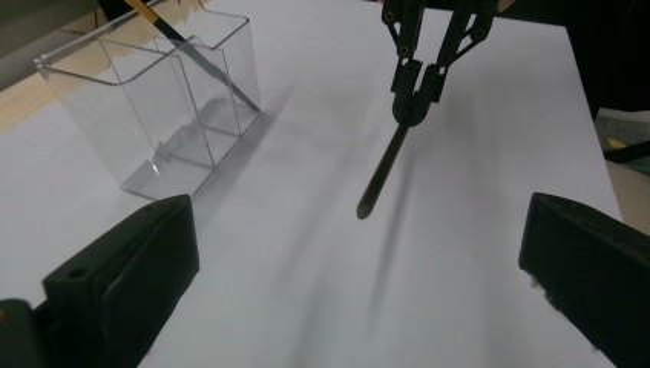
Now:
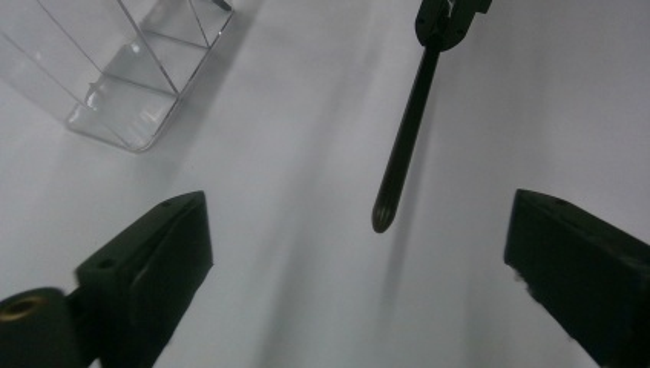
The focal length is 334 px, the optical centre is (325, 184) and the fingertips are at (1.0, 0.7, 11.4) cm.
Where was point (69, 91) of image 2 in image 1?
[129, 165]
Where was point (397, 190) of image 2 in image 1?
[376, 192]
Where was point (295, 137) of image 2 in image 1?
[305, 198]
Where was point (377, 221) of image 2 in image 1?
[360, 213]
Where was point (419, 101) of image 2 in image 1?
[393, 151]
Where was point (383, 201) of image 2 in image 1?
[366, 201]
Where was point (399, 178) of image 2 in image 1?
[379, 183]
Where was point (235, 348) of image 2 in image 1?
out of view
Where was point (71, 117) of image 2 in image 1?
[127, 181]
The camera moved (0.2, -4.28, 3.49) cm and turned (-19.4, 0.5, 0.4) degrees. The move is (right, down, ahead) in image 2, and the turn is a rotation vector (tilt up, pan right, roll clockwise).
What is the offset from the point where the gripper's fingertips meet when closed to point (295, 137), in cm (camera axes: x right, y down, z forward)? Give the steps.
Match in image 1: (305, 198)
Lens distortion: small
Without the rotation = (305, 198) rotated by (19.4, -0.5, -0.4) degrees = (301, 82)
Disparity in y = 82 - 137 = -55 px
Pixels from centre = 82 - 184 = -102 px
Depth = (focal length * move down - pixels from centre * move ahead) / disparity = (334 * (-4.28) - (-102) * 3.49) / (-55) = (-1429.52 - (-355.98)) / (-55) = -1073.54 / (-55) = 19.5 cm
Right of the camera = (x - centre x) * depth / focal length = (295 - 325) * 19.5 / 334 = -1.8 cm
Down from the camera = (y - centre y) * depth / focal length = (137 - 184) * 19.5 / 334 = -2.7 cm
From the fingertips = (right, down, depth) - fingertips = (-1.8, -2.7, 19.5) - (1.0, 0.7, 11.4) = (-2.8, -3.4, 8.1) cm
Between the fingers? no
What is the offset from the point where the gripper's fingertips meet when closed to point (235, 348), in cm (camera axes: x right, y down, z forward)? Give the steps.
Match in image 1: out of view, so can't triangulate
Estimated depth: about 15.6 cm
Right of the camera: about -4.3 cm
Down from the camera: about 7.8 cm
From the fingertips = (right, down, depth) - fingertips = (-4.3, 7.8, 15.6) - (1.0, 0.7, 11.4) = (-5.3, 7.1, 4.2) cm
Between the fingers? no
